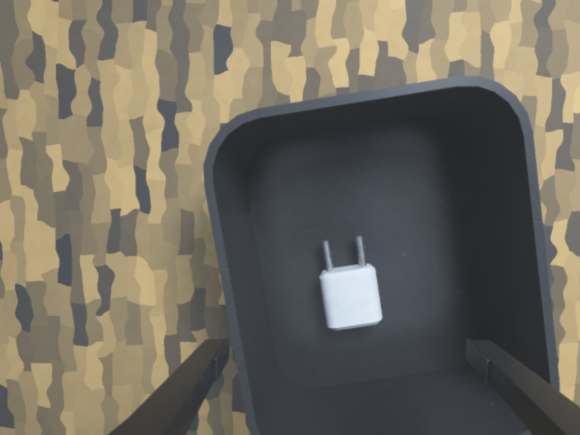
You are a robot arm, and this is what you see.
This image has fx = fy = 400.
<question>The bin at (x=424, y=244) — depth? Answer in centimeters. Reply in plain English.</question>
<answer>Measured from the camera, the bin at (x=424, y=244) is 22.4 centimeters away.</answer>
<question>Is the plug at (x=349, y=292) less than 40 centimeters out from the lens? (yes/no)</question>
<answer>Yes.</answer>
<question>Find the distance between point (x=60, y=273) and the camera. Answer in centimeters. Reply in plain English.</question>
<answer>The range from the camera to point (x=60, y=273) is 24.9 centimeters.</answer>
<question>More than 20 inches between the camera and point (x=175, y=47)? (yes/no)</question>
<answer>No.</answer>
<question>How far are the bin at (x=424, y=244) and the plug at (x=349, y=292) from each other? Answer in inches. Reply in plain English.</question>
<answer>The 3D distance between the bin at (x=424, y=244) and the plug at (x=349, y=292) comes to 2.1 inches.</answer>
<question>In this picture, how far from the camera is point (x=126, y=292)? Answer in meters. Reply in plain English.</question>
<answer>In this image, the depth of point (x=126, y=292) is roughly 0.247 meters.</answer>
